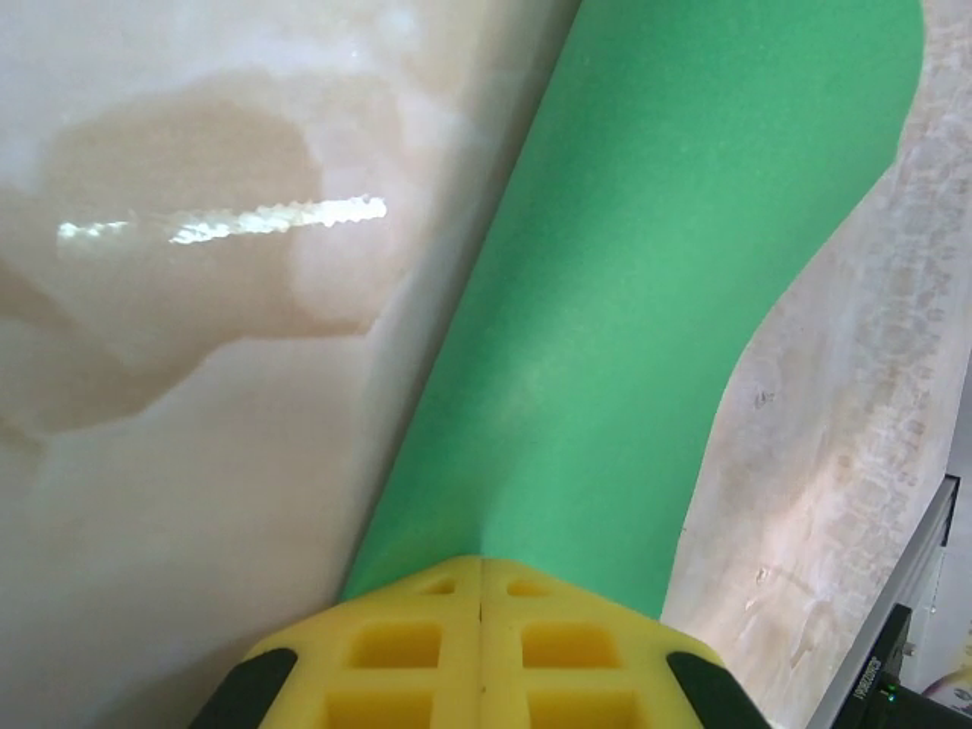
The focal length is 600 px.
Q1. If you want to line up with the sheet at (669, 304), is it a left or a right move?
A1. right

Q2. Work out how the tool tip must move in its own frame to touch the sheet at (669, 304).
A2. right: 37 millimeters, up: 32 millimeters, forward: 41 millimeters

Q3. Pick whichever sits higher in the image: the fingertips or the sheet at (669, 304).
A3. the sheet at (669, 304)

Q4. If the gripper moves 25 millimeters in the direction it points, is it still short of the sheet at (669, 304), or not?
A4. yes

